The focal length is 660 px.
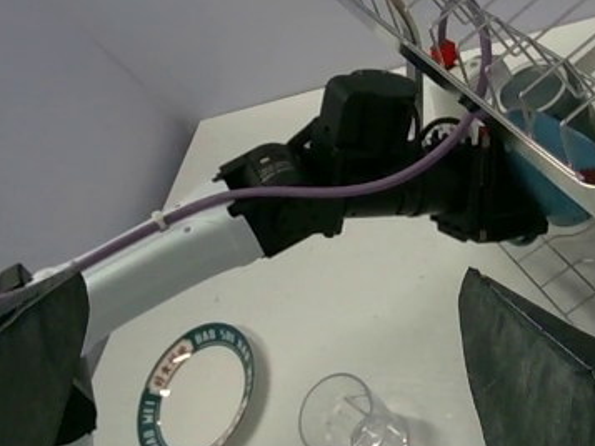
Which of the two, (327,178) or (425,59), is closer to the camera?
(425,59)

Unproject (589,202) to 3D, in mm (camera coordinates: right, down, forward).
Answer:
(135, -10, 302)

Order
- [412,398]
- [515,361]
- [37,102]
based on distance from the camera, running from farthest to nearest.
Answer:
[37,102]
[412,398]
[515,361]

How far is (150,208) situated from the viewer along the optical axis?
1.217 meters

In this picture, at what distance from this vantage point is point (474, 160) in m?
0.543

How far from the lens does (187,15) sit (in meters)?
1.040

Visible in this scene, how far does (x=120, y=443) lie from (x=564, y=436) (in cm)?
92.2

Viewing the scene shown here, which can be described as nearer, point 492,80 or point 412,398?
point 492,80

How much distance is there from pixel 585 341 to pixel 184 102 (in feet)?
3.941

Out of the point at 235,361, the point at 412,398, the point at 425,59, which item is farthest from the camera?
the point at 235,361

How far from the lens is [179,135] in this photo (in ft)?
4.248

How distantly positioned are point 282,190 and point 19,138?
0.690 m

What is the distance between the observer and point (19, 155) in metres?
1.019

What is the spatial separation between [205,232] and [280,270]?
0.430m

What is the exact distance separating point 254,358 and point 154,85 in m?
0.607

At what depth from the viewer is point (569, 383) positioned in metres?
0.090

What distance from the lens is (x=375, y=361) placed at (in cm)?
74.8

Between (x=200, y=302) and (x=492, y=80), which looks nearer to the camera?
(x=492, y=80)

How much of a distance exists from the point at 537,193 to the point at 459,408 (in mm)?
238

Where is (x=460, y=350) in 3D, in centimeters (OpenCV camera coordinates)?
(17.2, 13.4, 69.4)

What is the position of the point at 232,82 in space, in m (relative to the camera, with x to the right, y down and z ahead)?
(-0.115, -0.249, 1.151)

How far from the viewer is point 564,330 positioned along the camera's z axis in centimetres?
10.6

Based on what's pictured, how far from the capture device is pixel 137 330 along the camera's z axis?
1.038m
